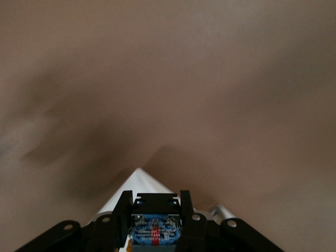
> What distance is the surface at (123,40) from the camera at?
34.4cm
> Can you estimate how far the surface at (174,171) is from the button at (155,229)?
26.0cm
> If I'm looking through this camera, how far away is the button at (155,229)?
14.5cm
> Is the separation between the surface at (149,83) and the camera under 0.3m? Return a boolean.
false
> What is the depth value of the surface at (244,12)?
34.6cm
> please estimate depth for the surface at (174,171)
40.3cm
